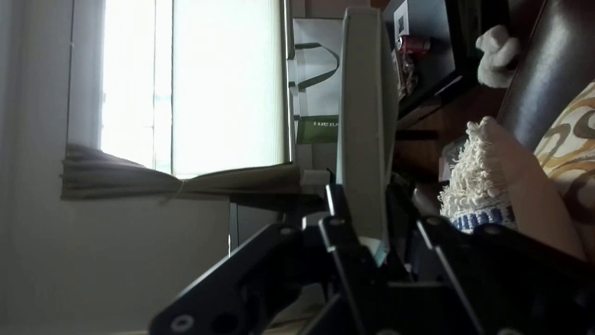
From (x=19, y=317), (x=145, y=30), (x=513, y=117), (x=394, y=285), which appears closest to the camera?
(x=394, y=285)

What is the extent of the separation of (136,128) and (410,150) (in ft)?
5.67

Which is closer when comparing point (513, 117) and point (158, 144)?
point (513, 117)

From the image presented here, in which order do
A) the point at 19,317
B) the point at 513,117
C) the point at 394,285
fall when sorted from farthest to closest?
the point at 19,317 → the point at 513,117 → the point at 394,285

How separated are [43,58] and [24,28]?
22.2 cm

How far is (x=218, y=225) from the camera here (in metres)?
2.19

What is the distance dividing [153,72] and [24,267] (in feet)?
4.50

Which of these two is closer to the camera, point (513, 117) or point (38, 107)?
point (513, 117)

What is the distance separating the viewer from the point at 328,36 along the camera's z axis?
1.53 m

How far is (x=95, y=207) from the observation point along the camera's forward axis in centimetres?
204.2

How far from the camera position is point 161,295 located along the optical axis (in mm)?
2048

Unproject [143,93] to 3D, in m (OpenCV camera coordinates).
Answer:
(-1.027, -0.499, 2.243)

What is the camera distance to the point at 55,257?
76.90 inches

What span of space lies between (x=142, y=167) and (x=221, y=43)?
3.314 feet

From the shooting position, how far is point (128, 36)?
7.444ft

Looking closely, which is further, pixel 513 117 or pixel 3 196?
pixel 3 196

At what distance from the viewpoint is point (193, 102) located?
229.6cm

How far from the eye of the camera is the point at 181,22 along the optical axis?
2.37 metres

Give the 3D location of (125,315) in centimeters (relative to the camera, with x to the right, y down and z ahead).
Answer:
(-101.3, 84.9, 198.3)

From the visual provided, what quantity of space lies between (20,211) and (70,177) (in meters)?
0.32

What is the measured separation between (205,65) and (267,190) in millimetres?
976

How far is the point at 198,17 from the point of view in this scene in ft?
7.86

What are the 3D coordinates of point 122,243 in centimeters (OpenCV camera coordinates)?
(-106.4, 44.7, 205.0)
